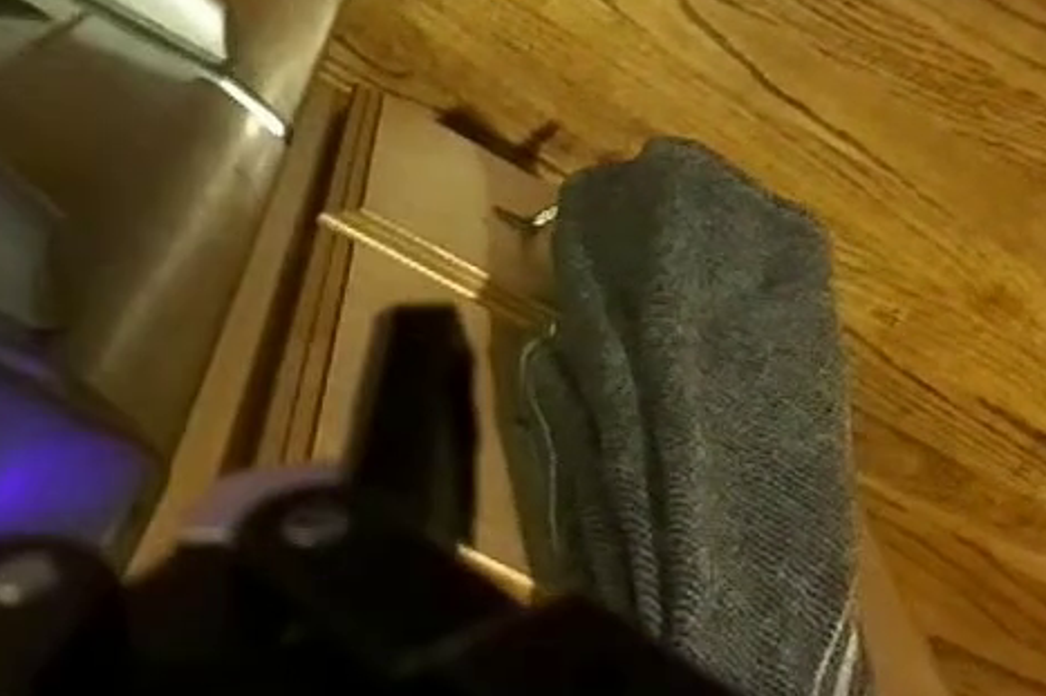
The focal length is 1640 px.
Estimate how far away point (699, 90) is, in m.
1.255
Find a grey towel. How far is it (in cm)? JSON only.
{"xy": [708, 412], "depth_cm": 61.4}
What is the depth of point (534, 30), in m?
1.228
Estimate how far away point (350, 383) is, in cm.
64.6
